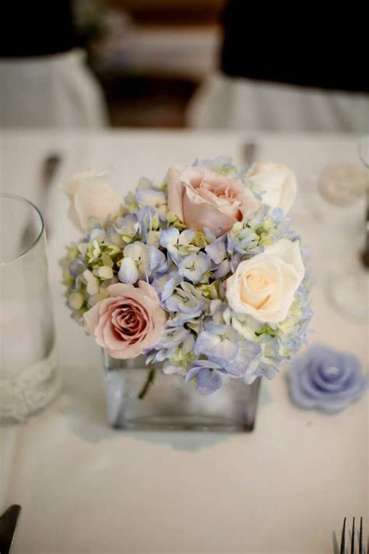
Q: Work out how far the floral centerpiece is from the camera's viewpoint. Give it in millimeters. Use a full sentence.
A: The range from the camera to the floral centerpiece is 640 millimeters.
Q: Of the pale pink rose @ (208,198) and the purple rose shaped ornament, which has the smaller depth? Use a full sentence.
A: Looking at the pale pink rose @ (208,198) and the purple rose shaped ornament, the camera sits closer to the pale pink rose.
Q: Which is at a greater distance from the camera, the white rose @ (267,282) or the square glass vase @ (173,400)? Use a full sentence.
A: Between the white rose @ (267,282) and the square glass vase @ (173,400), the one lying at greater depth is the square glass vase.
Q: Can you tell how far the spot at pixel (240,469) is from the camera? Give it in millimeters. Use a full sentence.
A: In this image, the depth of the spot at pixel (240,469) is roughly 730 millimeters.
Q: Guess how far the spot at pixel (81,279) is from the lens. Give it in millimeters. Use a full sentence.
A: The spot at pixel (81,279) is at a depth of 666 millimeters.
